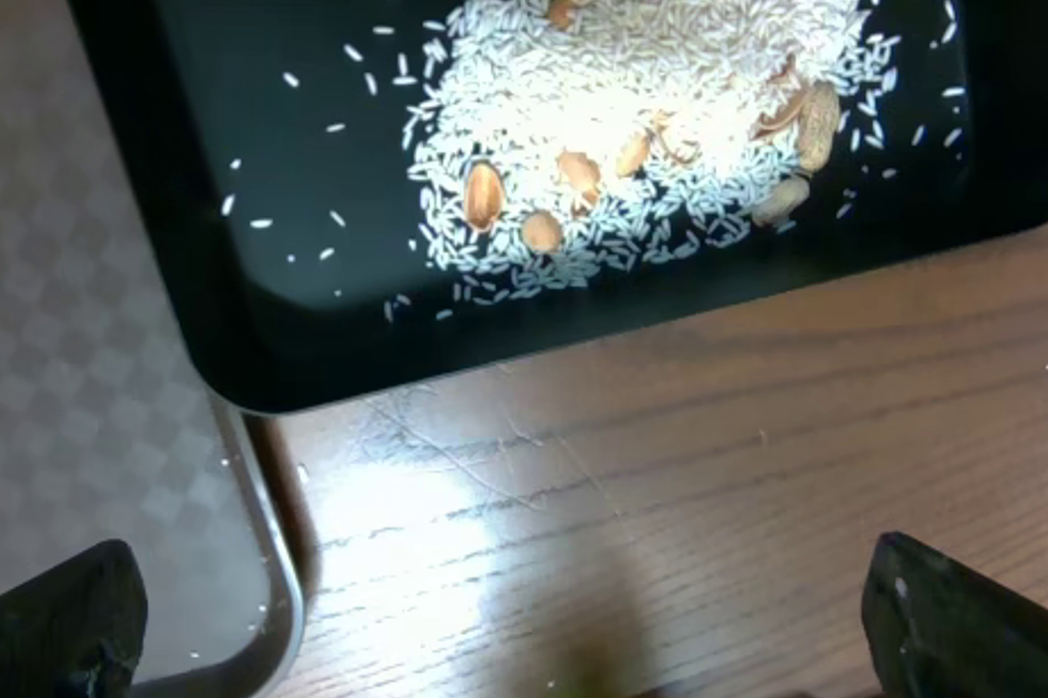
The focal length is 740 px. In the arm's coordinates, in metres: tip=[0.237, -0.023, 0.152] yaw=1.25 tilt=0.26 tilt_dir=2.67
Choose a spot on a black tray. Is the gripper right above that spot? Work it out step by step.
Black tray: pixel (201, 133)
Spot straight below the gripper: (473, 375)
Offset right in the image ≈ -0.088 m
Offset up in the image ≈ 0.073 m
Image right, in the arm's axes = (cos(yaw), sin(yaw)) = (cos(1.25), sin(1.25)) = (0.315, 0.949)
Image up, in the arm's axes = (-sin(yaw), cos(yaw)) = (-0.949, 0.315)
Move = offset right × image right + offset up × image up = -0.088 × (0.315, 0.949) + 0.073 × (-0.949, 0.315) = (-0.097, -0.061) m
Goal = tip + move = (0.237, -0.023) + (-0.097, -0.061) = (0.140, -0.084) m
Length of the move = √((-0.097)² + (-0.061)²) = 0.115 m
Lined up (within 0.02 m)? 0.115 ≥ 0.02, so no
